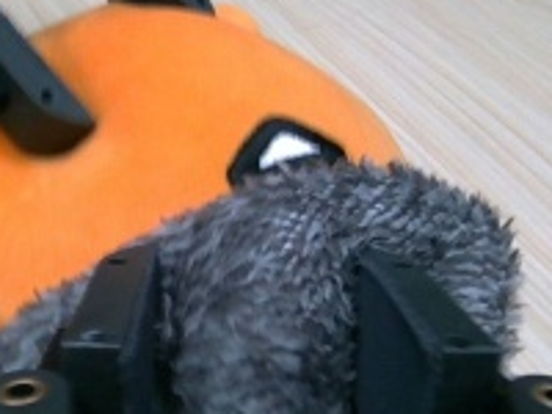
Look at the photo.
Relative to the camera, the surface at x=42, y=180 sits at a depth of 13.3 centimeters.
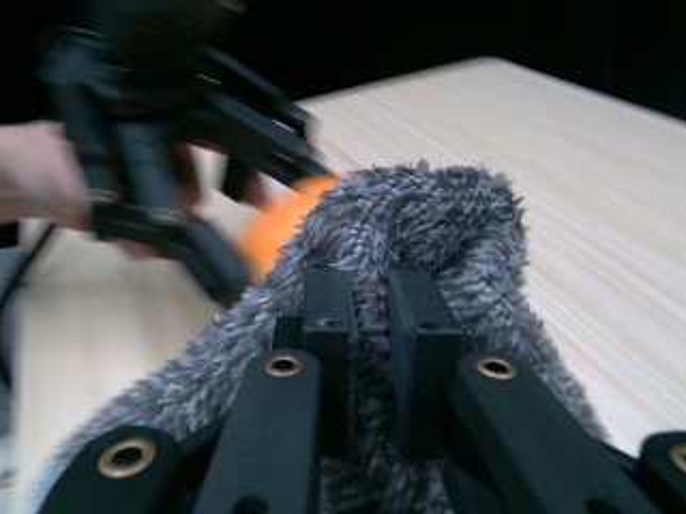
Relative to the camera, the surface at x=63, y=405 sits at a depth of 23.8 centimeters.
